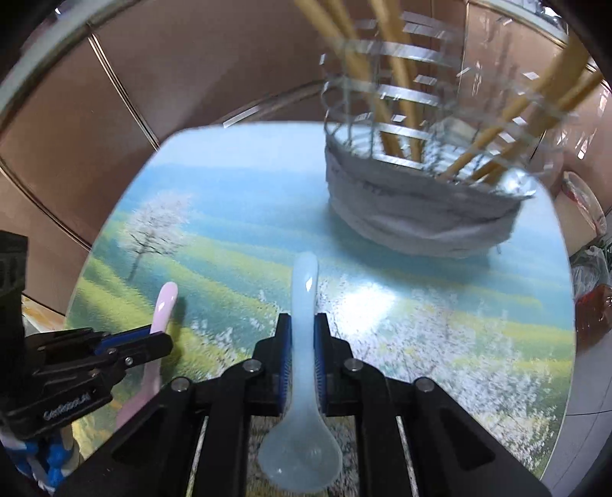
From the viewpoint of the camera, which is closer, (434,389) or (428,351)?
(434,389)

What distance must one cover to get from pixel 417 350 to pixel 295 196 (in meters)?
0.16

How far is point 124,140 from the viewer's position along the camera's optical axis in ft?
0.90

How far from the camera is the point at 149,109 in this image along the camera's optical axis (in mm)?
265

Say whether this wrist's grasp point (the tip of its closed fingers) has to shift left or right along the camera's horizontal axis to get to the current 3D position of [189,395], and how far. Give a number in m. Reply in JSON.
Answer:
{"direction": "left", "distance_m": 0.039}

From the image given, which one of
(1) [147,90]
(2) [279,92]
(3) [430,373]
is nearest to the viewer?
(3) [430,373]

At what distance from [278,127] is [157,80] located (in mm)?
231

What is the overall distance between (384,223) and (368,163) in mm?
38

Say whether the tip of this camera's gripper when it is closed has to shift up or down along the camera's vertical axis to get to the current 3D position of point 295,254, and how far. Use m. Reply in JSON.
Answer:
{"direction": "up", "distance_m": 0.039}

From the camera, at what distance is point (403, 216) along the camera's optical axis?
0.410 feet

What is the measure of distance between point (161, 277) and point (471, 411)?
0.28 meters

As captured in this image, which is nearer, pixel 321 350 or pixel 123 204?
pixel 321 350

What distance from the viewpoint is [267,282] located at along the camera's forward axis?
6.92 inches

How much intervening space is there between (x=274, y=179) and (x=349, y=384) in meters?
0.20

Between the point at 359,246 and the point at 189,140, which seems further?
the point at 189,140

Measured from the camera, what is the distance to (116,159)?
11.26 inches

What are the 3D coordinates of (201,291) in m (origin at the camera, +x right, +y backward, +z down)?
(-0.084, -0.181, 0.028)

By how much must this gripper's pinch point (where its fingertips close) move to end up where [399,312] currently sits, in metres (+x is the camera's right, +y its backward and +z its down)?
(0.065, -0.021, 0.002)

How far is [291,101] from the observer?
0.41 m

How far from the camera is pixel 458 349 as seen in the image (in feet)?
0.42

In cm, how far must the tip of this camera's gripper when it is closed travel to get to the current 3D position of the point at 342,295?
4.4

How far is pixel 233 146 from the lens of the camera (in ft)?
0.87

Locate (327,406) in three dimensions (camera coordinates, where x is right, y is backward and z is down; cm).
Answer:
(0.8, -6.7, 5.0)

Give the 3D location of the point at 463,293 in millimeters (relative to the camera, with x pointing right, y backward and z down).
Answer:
(121, -146, 27)

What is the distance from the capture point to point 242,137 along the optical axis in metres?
0.27

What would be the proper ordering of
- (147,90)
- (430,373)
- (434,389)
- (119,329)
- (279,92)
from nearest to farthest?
(434,389), (430,373), (119,329), (147,90), (279,92)

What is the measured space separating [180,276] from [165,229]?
6.8cm
